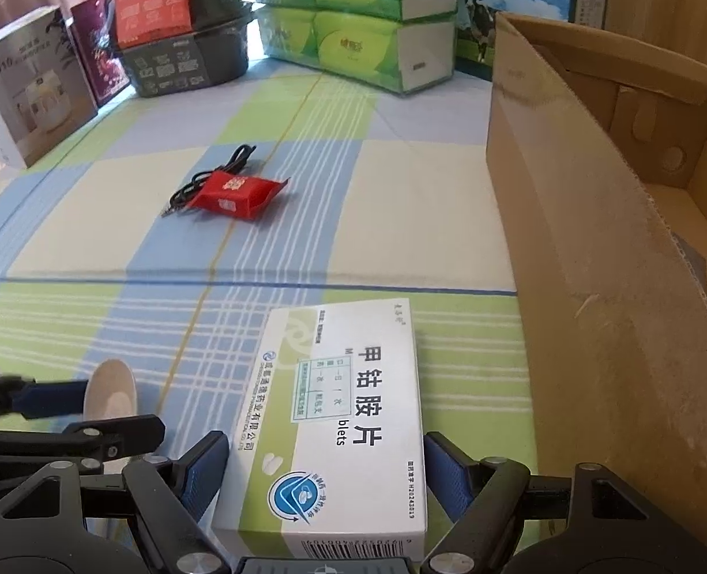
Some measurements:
Between the spot at <470, 293> and the spot at <422, 14>, which is at greater depth?

the spot at <422, 14>

how much deeper in the frame is the spot at <319, 356> than the spot at <239, 462>

about 32 mm

Camera distance of the spot at <205, 98>?

about 471 mm

Say the depth of the spot at <648, 280>.

about 90 mm

Where along the depth axis is the spot at <252, 257>, counting from the camera?

about 274 mm

Work out how far the spot at <648, 280> is from the spot at <205, 98>.

about 510 mm

